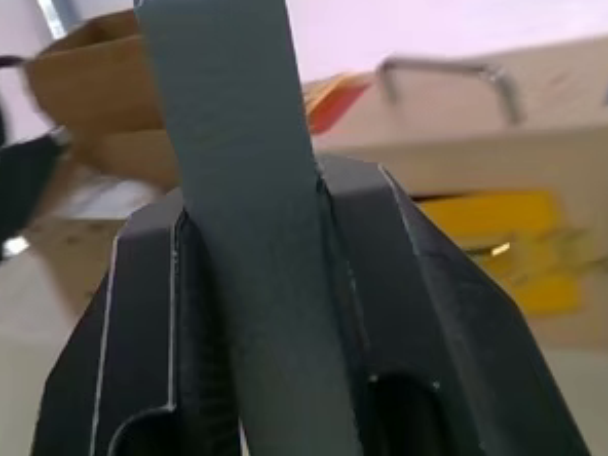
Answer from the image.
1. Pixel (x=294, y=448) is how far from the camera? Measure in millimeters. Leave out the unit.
101
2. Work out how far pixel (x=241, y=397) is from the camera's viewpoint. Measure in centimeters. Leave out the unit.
9.7
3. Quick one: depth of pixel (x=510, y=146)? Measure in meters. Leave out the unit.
0.411
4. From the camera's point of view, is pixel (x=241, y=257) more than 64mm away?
yes
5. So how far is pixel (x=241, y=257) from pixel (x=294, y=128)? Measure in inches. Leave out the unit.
0.6
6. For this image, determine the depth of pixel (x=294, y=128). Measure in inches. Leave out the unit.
3.4
